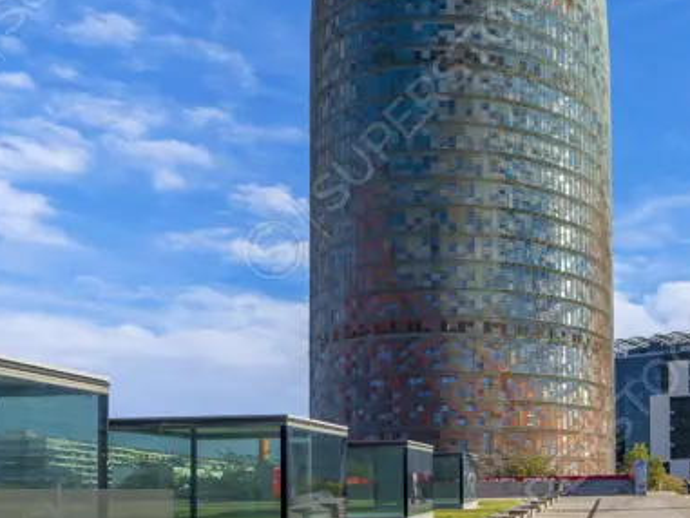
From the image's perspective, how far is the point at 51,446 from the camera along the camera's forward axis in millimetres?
22057

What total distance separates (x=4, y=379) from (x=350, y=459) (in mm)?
30226

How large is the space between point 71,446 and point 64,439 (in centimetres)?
26

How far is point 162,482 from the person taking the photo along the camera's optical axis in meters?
33.4

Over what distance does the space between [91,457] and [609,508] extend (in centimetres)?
5517

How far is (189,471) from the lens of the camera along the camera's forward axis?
33451 mm

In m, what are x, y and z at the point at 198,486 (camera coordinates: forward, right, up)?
(33.46, -3.44, -5.52)

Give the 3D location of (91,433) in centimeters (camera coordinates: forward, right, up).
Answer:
(2371, -423, -296)

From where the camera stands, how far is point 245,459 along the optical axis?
3370 cm

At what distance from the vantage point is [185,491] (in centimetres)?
3344

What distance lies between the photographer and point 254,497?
33.6 m

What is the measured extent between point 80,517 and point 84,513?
0.17 metres

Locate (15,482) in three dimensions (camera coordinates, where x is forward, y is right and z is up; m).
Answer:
(20.30, -4.66, -3.21)

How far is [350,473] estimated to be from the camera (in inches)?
1957

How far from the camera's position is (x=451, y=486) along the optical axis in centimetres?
6972

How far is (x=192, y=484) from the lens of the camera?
3344 centimetres
